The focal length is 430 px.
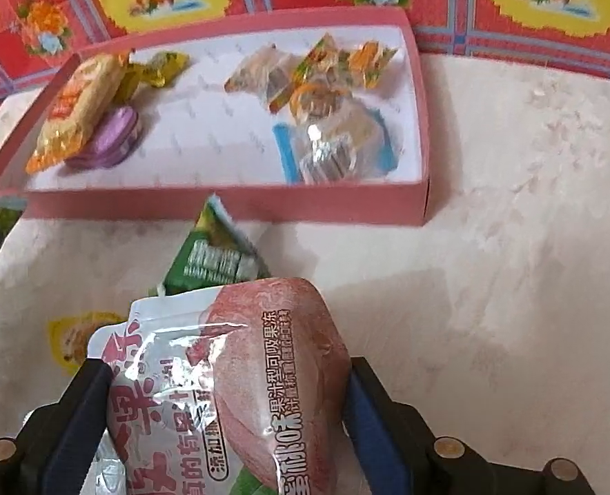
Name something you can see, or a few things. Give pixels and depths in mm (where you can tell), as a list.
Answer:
- pink-and-white peach jelly pouch (227, 412): 91 mm
- tray (227, 209)
- yellow jelly cup (72, 336): 168 mm

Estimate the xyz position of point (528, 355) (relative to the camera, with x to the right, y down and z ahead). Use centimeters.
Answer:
(9.6, 4.4, 15.8)

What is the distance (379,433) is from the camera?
0.279 ft

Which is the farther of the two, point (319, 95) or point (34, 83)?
point (34, 83)

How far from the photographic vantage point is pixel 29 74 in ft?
1.125

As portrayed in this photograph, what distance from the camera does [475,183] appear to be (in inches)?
8.29

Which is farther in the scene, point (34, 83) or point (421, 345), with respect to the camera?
point (34, 83)

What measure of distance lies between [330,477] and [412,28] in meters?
0.292

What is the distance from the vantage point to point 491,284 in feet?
0.585

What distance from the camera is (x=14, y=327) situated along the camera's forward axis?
0.194 metres

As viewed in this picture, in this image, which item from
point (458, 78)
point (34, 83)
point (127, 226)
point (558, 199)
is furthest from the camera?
point (34, 83)

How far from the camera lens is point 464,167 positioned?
0.217m

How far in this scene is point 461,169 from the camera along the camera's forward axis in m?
0.217

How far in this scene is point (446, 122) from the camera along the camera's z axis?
0.238 m

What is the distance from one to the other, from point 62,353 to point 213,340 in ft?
0.362

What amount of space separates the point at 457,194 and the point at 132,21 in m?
0.282

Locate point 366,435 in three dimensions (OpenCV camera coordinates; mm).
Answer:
(16, 43, 92)

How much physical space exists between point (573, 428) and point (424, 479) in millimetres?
114
